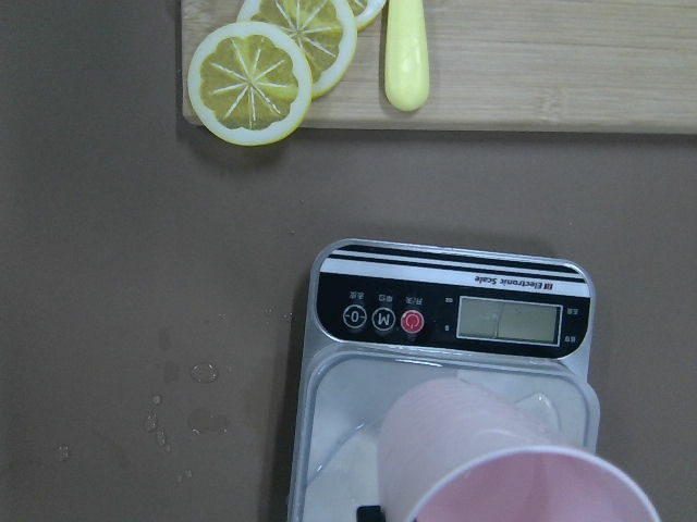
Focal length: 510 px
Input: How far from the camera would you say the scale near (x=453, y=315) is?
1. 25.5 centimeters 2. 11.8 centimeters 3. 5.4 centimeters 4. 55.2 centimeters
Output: 1
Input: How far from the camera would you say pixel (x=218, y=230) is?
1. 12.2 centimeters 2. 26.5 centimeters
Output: 2
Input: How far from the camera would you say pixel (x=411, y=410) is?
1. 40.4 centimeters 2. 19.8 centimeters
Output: 2
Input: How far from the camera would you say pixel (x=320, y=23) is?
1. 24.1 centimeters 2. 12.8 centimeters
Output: 1
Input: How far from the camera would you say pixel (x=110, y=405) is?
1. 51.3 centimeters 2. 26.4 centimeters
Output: 2
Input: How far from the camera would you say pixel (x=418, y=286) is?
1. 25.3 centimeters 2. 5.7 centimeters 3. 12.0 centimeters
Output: 1
